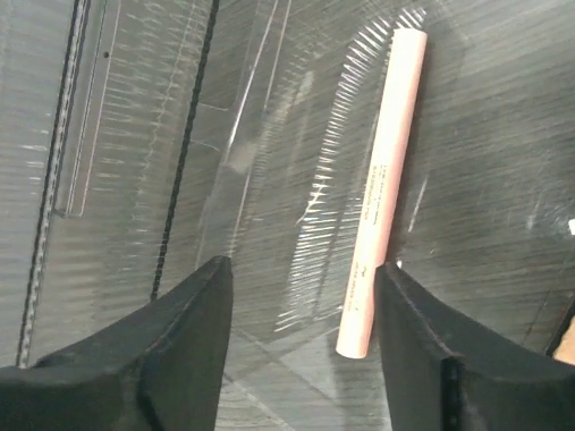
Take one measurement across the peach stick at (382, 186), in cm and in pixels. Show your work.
True size ≈ 12.9 cm
Edge pixels: (351, 358), (411, 29)
Apparent size = √((411 − 351)² + (358 − 29)²) = 334 px
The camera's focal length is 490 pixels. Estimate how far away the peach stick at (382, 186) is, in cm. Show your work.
Distance from the camera = focal length × true size / apparent size = 490 × 12.9 / 334 = 18.9 cm
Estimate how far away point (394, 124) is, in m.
0.18
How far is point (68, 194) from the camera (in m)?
0.15
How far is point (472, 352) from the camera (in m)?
0.08
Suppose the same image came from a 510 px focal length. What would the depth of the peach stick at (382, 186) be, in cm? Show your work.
Distance from the camera = focal length × true size / apparent size = 510 × 12.9 / 334 = 19.7 cm
